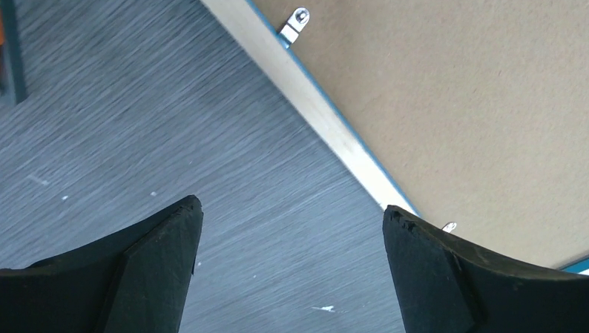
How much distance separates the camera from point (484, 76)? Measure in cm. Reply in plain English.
The distance from the camera to point (484, 76) is 17.4 cm.
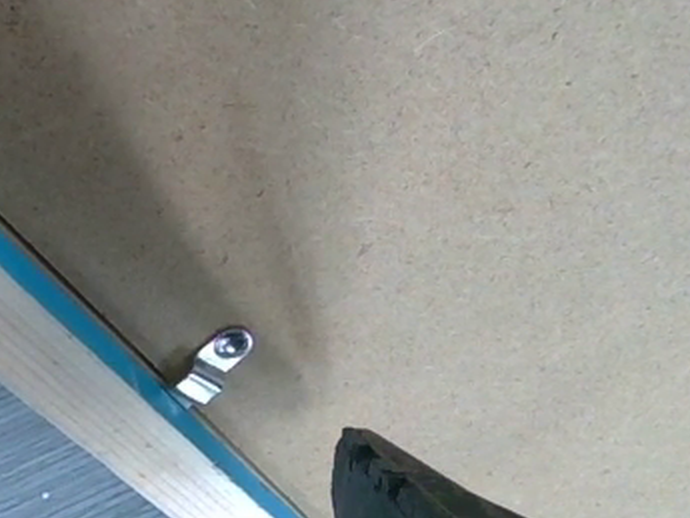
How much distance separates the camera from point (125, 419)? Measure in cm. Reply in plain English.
The distance from the camera to point (125, 419) is 13.9 cm.
